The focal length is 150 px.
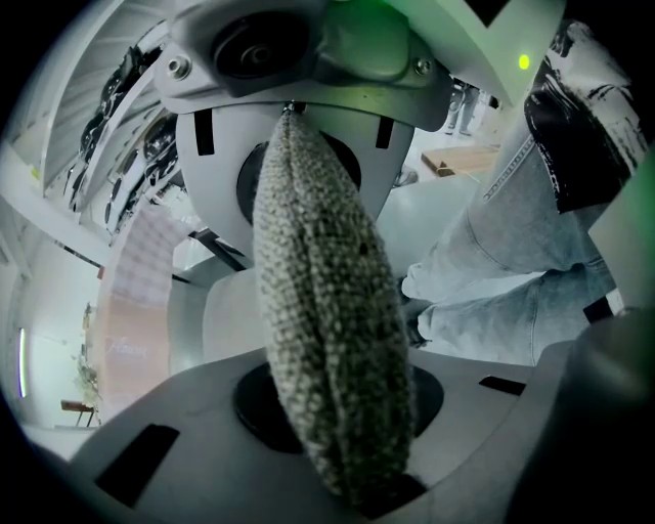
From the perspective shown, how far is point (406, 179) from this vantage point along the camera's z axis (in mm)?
1429

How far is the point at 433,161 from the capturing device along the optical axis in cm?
140.7

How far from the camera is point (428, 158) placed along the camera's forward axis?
1452mm
